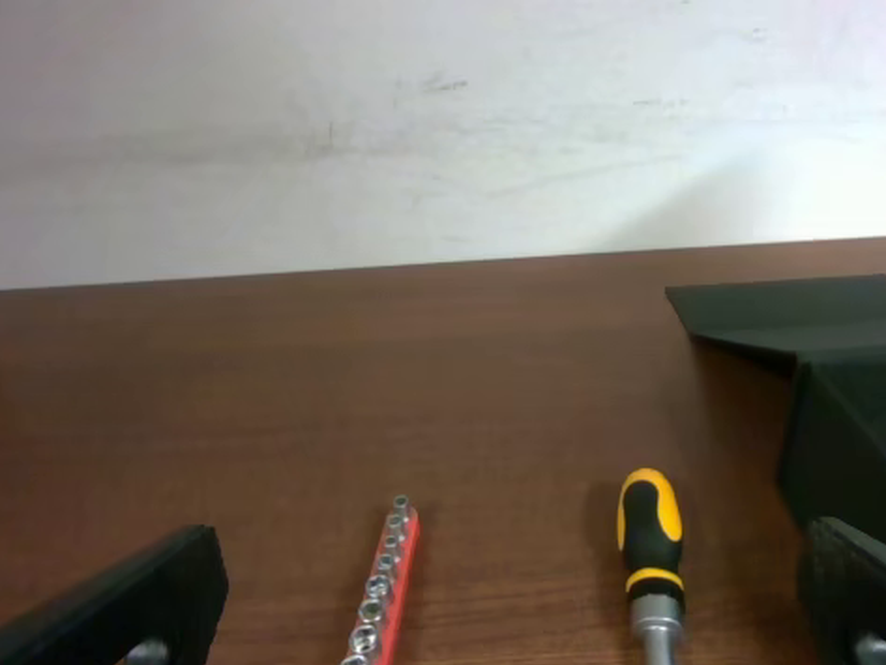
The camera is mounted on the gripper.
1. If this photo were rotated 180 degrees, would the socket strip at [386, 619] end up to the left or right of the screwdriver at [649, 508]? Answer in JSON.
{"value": "right"}
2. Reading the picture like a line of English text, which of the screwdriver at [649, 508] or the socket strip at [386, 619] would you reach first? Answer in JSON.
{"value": "the socket strip"}
